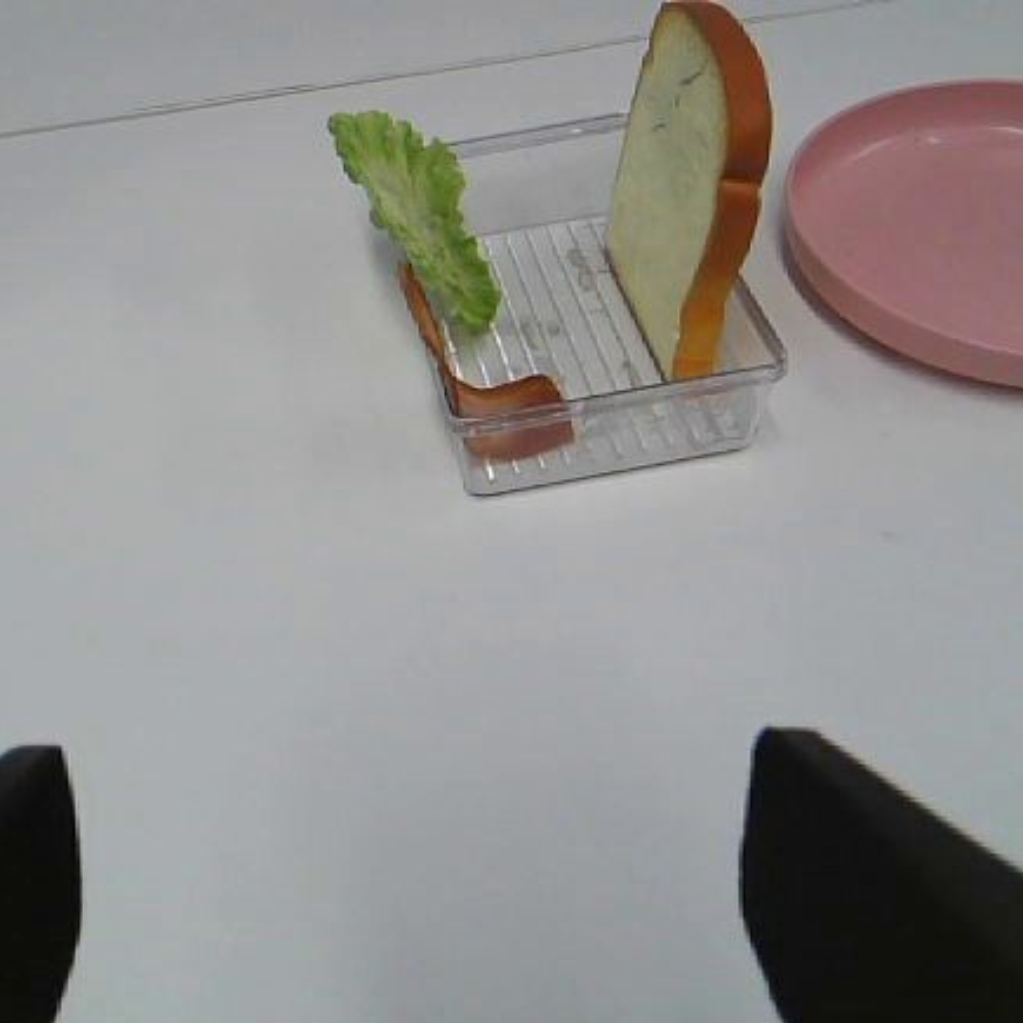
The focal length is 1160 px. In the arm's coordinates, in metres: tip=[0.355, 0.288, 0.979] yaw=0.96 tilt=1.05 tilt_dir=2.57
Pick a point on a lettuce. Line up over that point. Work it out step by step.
Lettuce: at (419, 217)
Where the gripper would land: below the image
Gap right in the image ≈ -0.002 m
Gap up in the image ≈ 0.388 m
Image right, in the arm's axes = (cos(yaw), sin(yaw)) = (cos(0.96), sin(0.96)) = (0.574, 0.819)
Image up, in the arm's axes = (-sin(yaw), cos(yaw)) = (-0.819, 0.574)
Move = gap right × image right + gap up × image up = -0.002 × (0.574, 0.819) + 0.388 × (-0.819, 0.574) = (-0.319, 0.221) m
Target = tip + move = (0.355, 0.288) + (-0.319, 0.221) = (0.036, 0.509) m
Distance to move = √((-0.319)² + 0.221²) = 0.388 m
Lined up before the move (within 0.02 m)? 0.388 ≥ 0.02, so no
